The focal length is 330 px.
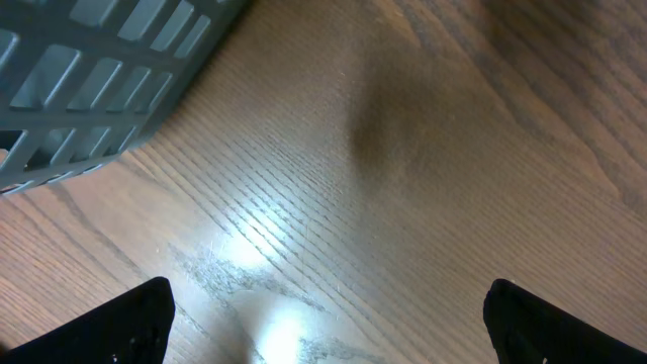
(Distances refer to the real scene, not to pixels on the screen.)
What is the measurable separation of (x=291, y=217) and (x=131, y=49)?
0.457 feet

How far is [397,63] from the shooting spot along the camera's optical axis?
21.3 cm

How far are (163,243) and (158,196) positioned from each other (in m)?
0.036

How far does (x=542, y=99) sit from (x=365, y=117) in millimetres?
113

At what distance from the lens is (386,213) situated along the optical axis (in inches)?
8.96

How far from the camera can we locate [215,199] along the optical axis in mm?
238

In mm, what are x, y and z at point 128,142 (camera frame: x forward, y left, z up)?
(196, 119, 25)

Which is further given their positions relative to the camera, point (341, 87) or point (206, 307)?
point (206, 307)

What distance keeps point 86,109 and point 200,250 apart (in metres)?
0.134

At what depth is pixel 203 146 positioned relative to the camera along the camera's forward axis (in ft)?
0.765

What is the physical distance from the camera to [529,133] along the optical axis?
211mm

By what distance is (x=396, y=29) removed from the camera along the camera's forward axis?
0.691ft

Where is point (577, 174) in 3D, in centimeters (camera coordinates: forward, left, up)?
(21.2, -16.3, 0.6)

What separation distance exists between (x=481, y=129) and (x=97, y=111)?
0.706ft

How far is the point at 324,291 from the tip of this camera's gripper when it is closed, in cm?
15.1

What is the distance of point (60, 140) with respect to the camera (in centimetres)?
14.0

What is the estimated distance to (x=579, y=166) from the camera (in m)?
0.211

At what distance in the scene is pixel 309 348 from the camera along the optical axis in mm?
247

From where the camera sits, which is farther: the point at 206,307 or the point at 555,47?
the point at 206,307

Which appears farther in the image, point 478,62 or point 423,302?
point 423,302

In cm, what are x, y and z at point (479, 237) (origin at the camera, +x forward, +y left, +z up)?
(22.4, -10.4, -3.7)

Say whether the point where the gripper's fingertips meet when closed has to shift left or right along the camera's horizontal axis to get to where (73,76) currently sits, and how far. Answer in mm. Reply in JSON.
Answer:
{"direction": "left", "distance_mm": 91}

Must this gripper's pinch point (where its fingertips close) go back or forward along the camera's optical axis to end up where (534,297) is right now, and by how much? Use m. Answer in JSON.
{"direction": "back", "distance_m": 0.017}

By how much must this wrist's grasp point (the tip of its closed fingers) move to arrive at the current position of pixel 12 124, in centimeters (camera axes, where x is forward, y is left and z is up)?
(1.5, 10.6, 5.3)

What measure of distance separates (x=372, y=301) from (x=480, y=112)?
0.150 m
